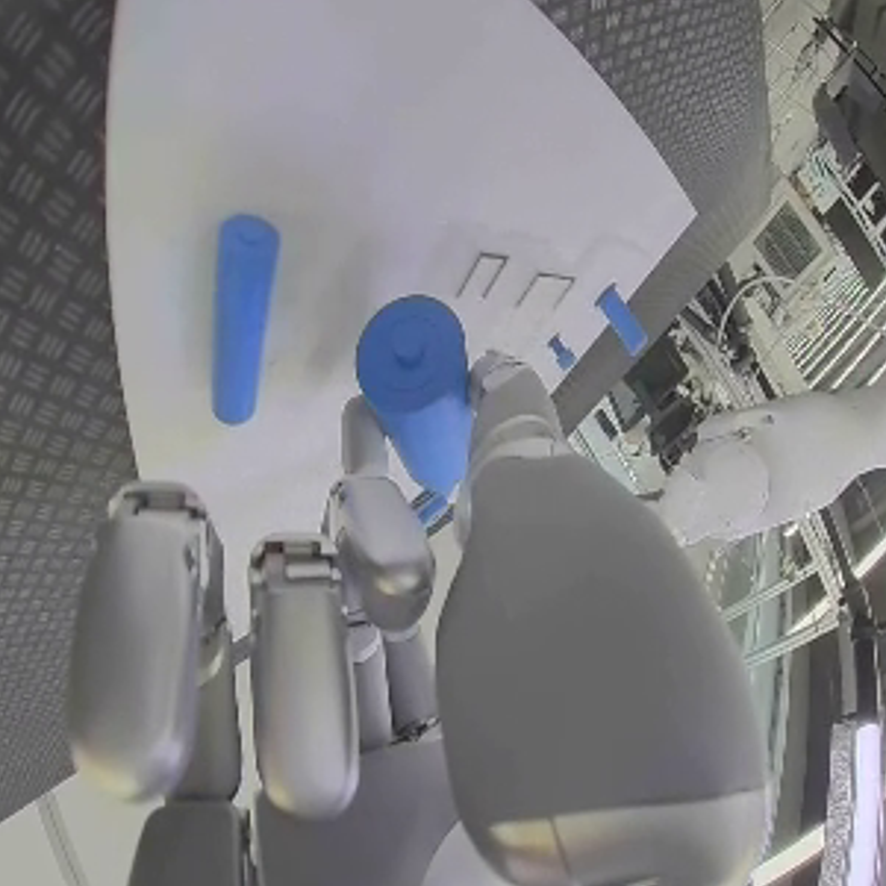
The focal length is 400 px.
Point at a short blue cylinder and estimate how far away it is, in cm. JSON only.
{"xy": [248, 251], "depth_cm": 7.3}
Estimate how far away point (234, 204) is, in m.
0.074
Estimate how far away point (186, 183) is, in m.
0.063
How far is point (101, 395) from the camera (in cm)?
8.4
